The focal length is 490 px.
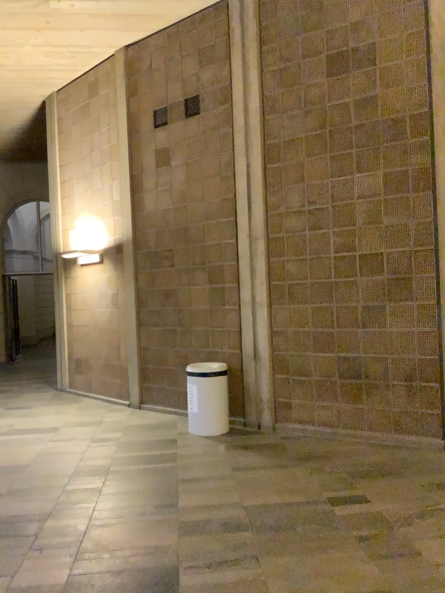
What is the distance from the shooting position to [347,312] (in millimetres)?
4945

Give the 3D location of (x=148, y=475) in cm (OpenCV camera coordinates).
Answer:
(-60, 153, 408)

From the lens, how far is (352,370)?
4.93 m

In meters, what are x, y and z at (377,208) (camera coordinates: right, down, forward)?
(1.50, -0.78, 4.76)

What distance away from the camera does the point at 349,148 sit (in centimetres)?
491

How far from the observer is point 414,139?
4.58m

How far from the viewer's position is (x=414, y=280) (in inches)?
181

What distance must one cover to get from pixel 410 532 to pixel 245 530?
99cm

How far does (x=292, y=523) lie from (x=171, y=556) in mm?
804

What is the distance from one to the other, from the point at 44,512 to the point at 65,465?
937mm

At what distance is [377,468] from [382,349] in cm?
117

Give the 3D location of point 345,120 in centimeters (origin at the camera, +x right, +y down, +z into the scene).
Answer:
(124, -170, 495)

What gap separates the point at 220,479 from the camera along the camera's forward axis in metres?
3.93

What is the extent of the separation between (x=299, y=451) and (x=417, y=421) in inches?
45.3

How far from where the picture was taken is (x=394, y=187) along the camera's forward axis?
15.4ft

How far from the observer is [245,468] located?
4.16 m

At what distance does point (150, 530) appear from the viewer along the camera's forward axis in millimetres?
3139
